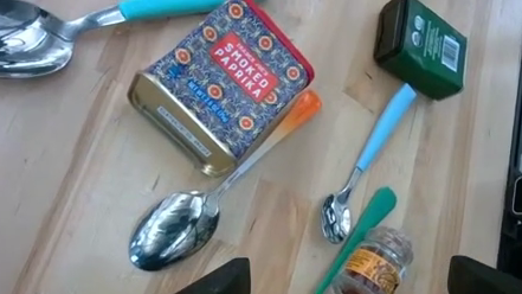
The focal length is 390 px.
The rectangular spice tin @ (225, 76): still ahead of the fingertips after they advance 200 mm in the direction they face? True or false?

false

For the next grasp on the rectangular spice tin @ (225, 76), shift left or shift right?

left

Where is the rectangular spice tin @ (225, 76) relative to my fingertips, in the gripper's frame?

59 mm to the left, 50 mm up and 116 mm forward

